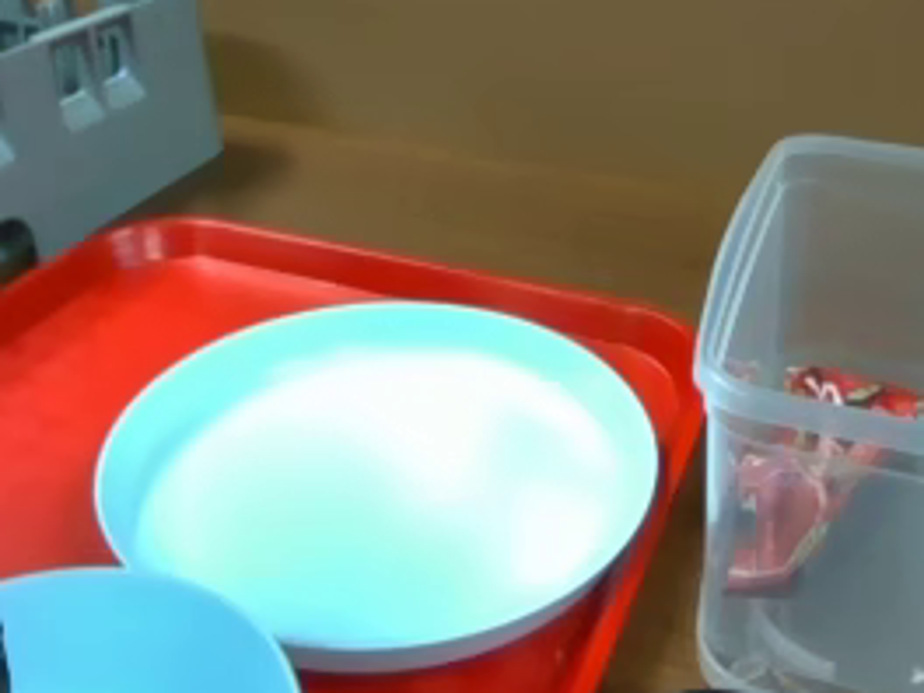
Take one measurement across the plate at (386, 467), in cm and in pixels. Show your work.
True size ≈ 18.1 cm
Edge pixels: (96, 486), (652, 486)
Size in the image = 652 − 96 = 556 px
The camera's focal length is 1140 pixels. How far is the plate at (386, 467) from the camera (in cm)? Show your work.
Depth = focal length × true size ÷ size in the image = 1140 × 18.1 ÷ 556 = 37.1 cm
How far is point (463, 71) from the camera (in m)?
0.658
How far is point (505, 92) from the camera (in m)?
0.654
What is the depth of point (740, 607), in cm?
32.7
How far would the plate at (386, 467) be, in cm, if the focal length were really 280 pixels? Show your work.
Depth = focal length × true size ÷ size in the image = 280 × 18.1 ÷ 556 = 9.1 cm
